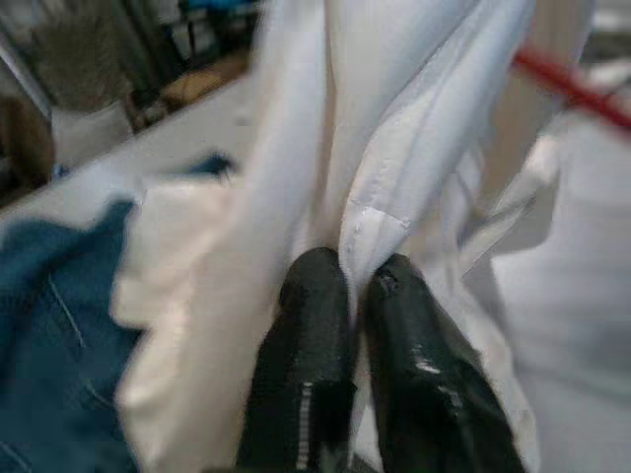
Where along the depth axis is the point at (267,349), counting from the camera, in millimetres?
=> 66
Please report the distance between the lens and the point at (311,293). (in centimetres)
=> 7
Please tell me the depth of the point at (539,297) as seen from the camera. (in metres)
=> 0.22
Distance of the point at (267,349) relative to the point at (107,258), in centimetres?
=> 24
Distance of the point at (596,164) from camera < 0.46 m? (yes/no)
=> yes
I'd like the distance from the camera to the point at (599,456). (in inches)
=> 6
